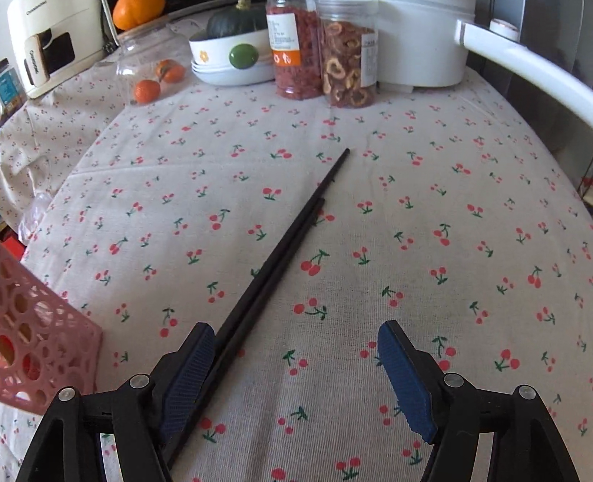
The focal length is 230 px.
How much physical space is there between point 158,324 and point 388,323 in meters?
0.124

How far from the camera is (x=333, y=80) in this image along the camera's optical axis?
236mm

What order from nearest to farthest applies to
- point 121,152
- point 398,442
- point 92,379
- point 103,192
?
point 398,442 < point 92,379 < point 103,192 < point 121,152

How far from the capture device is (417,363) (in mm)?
81

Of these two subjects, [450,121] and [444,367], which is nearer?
[444,367]

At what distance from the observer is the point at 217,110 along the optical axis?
0.898 ft

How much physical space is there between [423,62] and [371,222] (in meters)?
0.222

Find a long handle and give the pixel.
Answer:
(519, 67)

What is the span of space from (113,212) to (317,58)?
9.72 inches

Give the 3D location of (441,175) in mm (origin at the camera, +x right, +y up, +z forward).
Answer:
(114, 58, 189)

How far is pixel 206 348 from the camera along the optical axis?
0.338 ft

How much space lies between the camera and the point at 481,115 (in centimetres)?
24.2

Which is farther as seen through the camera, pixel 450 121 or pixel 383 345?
pixel 450 121

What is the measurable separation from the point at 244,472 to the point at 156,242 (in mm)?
155

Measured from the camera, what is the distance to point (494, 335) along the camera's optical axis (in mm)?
116

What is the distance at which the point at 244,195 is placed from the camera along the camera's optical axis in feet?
0.629

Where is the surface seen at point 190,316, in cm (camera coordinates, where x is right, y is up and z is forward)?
(-6.0, -3.8, 14.2)

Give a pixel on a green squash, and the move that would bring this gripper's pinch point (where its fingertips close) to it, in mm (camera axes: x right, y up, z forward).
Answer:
[234,56], offset (-67, 237, 97)

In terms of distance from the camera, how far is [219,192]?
195 mm
